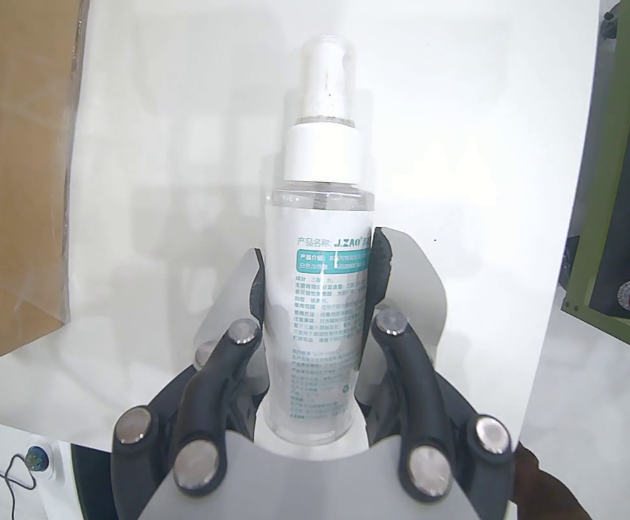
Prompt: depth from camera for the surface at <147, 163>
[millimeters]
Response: 156

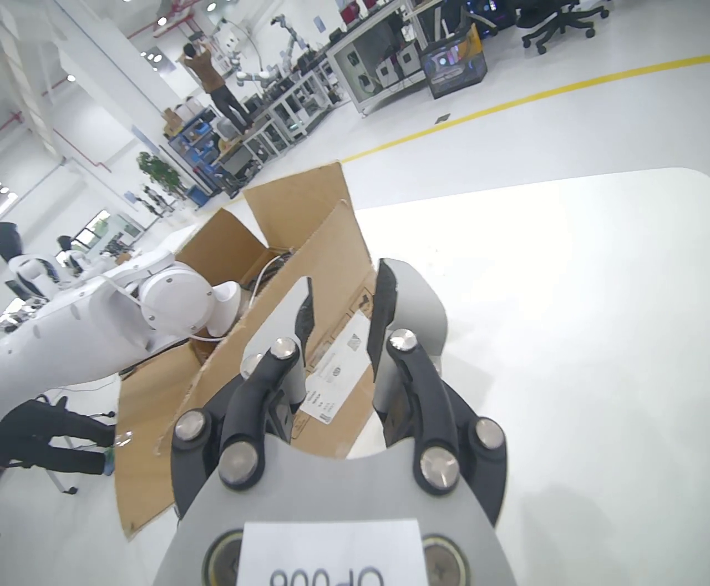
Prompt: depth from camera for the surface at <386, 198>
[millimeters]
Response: 1932

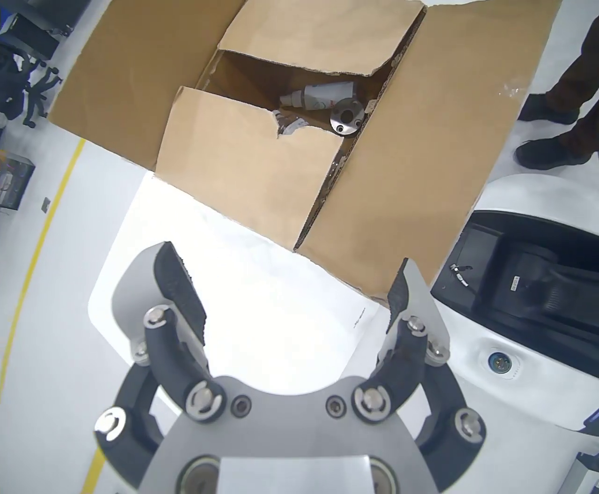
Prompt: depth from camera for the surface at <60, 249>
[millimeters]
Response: 1561

